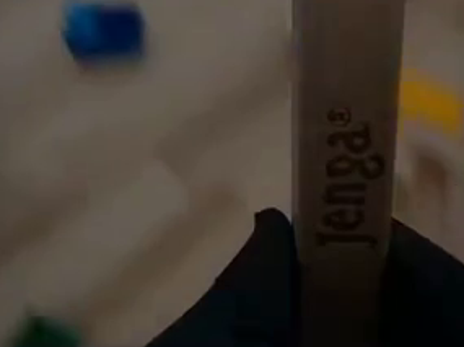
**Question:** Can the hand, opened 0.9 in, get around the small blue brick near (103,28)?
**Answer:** no

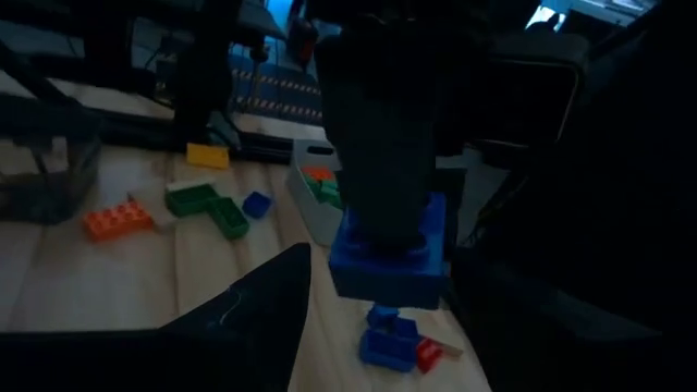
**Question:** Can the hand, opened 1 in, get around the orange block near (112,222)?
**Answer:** no

